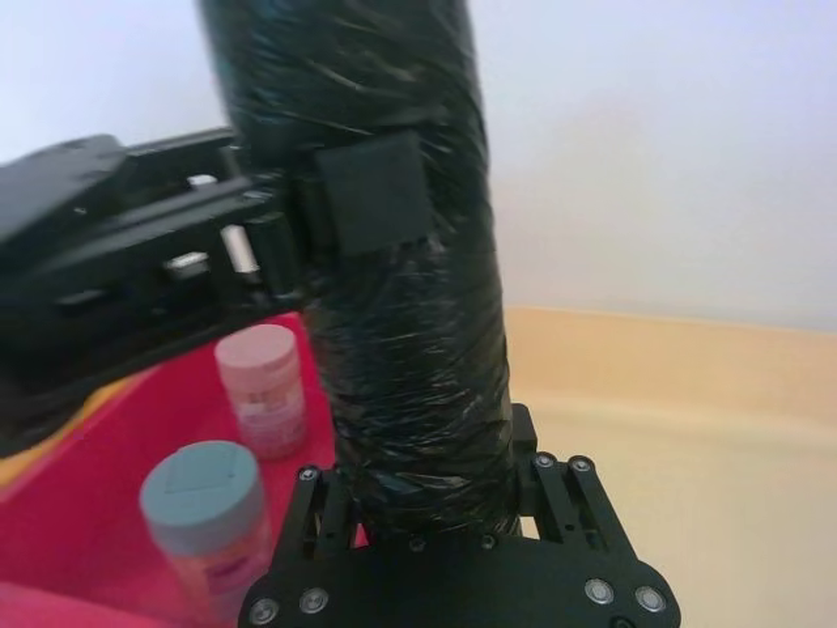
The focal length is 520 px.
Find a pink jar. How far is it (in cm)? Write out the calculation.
Location: (256, 359)
Opposite edges: (229, 399), (301, 385)
Size in pixels = √((301 - 229)² + (399 - 385)²) = 73 px
Real size ≈ 4.6 cm
Depth = focal length × real size / size in pixels = 520 × 4.6 / 73 = 32.8 cm
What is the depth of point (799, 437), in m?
0.371
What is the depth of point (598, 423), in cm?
39.0
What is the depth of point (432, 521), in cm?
12.4
